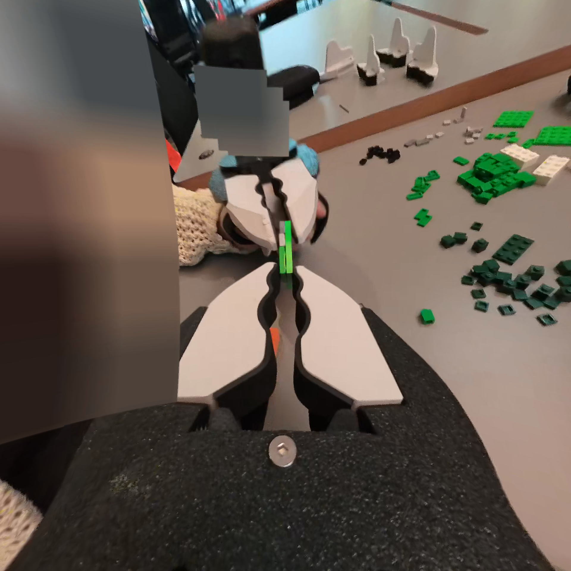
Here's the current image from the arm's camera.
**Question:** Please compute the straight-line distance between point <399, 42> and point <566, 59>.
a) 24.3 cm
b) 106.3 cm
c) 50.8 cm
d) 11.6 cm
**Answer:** a

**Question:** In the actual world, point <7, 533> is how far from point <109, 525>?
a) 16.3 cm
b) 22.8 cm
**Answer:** b

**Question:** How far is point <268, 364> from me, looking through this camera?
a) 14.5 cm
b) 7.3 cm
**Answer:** b

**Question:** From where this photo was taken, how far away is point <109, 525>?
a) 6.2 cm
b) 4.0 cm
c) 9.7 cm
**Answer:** b

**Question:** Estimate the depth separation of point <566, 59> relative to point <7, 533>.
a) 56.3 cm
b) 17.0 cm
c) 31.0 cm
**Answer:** b

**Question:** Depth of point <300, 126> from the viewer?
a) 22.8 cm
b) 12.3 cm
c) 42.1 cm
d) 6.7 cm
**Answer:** c

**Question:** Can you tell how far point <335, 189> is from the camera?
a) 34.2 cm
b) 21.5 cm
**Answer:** a

